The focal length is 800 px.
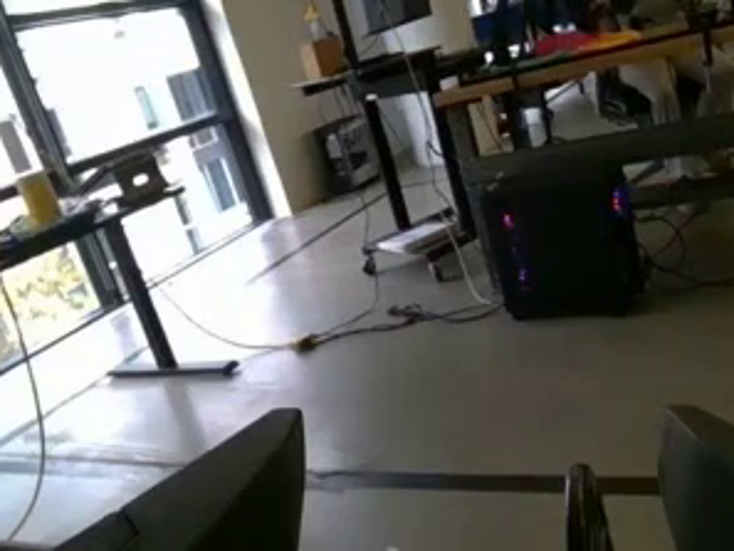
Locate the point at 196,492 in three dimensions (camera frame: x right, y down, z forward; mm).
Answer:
(-16, 21, 78)

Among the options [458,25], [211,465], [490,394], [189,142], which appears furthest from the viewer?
[189,142]

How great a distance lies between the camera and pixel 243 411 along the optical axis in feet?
8.739

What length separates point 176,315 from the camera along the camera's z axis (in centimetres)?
395.0

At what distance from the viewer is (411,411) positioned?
7.515 ft

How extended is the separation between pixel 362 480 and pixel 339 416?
0.416m

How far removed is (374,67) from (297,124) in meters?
1.390

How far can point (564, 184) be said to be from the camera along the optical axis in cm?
265.6

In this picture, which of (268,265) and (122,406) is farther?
(268,265)

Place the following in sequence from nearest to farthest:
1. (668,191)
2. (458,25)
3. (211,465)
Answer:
(211,465) → (668,191) → (458,25)

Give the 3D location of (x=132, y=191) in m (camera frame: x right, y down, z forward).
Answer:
(-0.894, -0.319, 3.147)

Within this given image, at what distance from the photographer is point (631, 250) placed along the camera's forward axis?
2.697m

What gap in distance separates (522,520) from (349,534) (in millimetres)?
400

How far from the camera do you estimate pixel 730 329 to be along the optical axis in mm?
2168

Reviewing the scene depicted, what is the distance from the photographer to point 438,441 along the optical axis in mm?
2087

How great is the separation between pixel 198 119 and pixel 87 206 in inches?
81.74

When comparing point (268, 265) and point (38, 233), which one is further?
point (268, 265)

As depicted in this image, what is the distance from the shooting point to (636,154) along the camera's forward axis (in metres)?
2.569

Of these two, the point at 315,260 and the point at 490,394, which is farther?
the point at 315,260

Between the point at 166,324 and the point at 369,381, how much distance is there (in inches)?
62.43

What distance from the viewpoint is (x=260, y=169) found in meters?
5.134

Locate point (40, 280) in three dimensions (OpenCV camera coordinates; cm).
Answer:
(-157.0, 2.7, 397.2)

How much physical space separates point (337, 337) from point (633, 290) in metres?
1.107
